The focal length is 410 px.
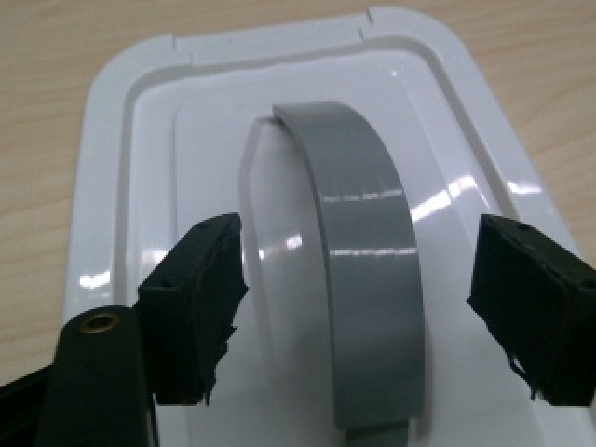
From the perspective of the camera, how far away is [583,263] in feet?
0.236

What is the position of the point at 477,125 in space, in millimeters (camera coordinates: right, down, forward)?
(74, -41, 162)

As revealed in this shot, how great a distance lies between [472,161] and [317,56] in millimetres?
85

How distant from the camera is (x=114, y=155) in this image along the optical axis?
0.536 ft

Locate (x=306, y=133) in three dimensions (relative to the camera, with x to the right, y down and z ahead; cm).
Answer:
(0.3, -2.6, 11.6)

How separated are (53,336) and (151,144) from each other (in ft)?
0.260

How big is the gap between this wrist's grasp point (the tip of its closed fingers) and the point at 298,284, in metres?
0.036

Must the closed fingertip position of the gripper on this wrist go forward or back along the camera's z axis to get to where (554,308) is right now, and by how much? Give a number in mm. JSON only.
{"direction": "back", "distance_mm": 43}

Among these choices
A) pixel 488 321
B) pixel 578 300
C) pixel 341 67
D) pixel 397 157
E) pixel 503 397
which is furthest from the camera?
pixel 341 67

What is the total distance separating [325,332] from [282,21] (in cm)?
15.7

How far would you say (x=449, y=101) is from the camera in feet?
0.564

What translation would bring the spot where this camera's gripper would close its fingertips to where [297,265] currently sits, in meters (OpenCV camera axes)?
(-0.018, 0.007, 0.031)

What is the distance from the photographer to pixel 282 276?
0.467 ft

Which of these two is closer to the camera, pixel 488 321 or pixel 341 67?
pixel 488 321

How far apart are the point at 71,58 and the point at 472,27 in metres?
0.196

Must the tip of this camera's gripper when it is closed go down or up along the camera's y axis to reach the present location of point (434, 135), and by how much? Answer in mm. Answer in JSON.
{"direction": "up", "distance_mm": 44}

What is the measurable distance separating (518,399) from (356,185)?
0.278 feet

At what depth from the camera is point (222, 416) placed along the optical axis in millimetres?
124

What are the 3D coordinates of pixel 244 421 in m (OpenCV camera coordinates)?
(-0.016, 0.060, 0.123)

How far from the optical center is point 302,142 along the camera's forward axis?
0.372 feet

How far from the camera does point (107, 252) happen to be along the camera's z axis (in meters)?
0.146

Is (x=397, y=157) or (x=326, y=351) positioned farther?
(x=397, y=157)

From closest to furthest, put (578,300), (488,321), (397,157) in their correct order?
1. (578,300)
2. (488,321)
3. (397,157)

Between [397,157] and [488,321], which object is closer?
[488,321]

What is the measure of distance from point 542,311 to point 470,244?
7.4 centimetres

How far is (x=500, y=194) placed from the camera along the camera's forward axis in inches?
5.84

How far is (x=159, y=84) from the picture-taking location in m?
0.184
